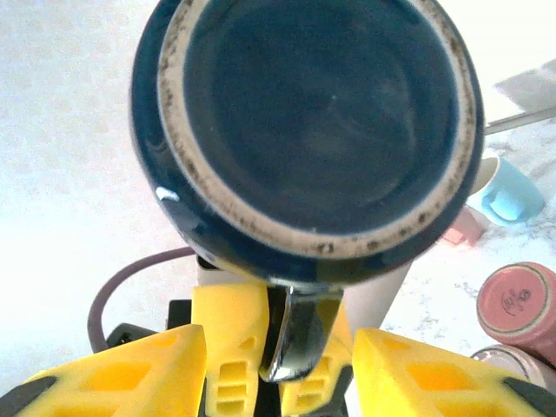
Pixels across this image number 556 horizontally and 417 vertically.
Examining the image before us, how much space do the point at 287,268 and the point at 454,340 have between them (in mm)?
561

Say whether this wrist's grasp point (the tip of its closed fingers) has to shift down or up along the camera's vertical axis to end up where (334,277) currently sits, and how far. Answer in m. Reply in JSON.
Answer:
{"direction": "up", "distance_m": 0.024}

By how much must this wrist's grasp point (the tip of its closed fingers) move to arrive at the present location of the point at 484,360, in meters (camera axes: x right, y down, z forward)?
(0.198, 0.107, 0.232)

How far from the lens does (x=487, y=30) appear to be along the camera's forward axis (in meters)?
0.527

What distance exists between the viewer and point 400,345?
78 millimetres

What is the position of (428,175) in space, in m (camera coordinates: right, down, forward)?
(0.030, -0.007, 0.068)

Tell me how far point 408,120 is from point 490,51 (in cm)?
63.8

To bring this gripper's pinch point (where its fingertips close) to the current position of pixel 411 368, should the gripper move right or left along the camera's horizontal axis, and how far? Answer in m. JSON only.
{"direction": "right", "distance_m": 0.026}

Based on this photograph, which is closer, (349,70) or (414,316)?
(349,70)

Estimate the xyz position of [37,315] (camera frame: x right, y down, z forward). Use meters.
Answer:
(-0.440, 0.191, 0.621)

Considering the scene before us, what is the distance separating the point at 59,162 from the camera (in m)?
0.620

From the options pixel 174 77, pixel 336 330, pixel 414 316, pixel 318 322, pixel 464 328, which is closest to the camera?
pixel 174 77

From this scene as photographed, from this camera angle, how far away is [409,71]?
0.071m

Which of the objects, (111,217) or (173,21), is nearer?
(173,21)

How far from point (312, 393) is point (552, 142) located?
62.5 centimetres

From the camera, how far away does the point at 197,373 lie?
86 millimetres

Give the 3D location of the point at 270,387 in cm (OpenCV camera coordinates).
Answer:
(-0.3, 6.8, 13.2)

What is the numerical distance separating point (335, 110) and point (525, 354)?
34.4cm

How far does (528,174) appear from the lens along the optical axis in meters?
0.559

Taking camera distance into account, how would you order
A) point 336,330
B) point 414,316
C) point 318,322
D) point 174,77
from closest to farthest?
point 174,77
point 318,322
point 336,330
point 414,316

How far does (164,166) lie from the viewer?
0.199ft

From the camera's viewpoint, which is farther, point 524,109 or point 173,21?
point 524,109

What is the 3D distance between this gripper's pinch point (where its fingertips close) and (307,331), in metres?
0.014

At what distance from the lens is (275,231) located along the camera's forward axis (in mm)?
61

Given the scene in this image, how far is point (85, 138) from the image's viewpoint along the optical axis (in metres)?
0.627

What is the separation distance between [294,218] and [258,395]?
100 mm

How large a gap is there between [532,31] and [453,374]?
61.6 centimetres
